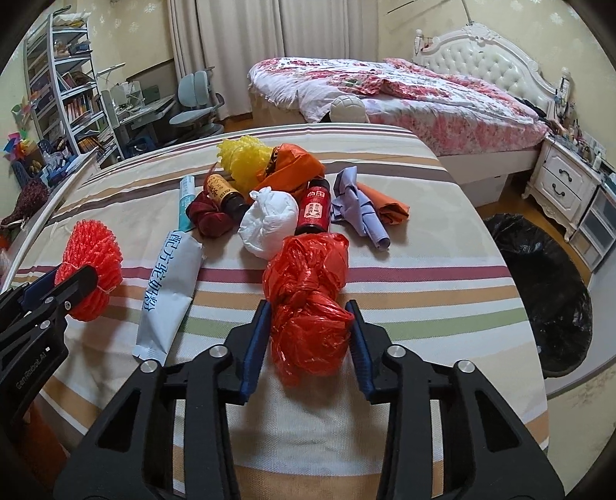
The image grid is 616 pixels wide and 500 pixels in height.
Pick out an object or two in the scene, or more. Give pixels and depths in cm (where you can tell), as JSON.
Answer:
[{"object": "red plastic bag", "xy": [308, 295], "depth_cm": 10.4}, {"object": "black trash bag", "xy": [547, 292]}]

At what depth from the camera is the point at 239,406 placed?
99mm

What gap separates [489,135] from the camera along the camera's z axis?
72.1cm

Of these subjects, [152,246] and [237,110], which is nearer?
[152,246]

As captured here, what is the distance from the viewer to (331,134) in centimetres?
32.9

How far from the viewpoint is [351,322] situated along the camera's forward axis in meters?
0.098

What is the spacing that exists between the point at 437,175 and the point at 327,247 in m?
0.208

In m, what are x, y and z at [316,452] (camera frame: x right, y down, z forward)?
(0.004, 0.097, 0.082)

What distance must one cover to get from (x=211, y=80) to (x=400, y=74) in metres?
1.939

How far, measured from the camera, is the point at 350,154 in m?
0.273

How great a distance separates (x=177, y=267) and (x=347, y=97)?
0.536m

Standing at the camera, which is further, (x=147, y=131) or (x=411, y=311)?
(x=147, y=131)

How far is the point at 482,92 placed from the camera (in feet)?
3.463

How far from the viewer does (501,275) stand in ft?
0.474

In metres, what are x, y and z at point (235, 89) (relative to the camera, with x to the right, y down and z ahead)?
(-0.834, -1.802, 2.164)

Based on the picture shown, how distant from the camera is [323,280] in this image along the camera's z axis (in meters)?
0.110

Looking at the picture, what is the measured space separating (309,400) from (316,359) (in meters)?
0.031

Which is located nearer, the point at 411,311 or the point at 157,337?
the point at 157,337
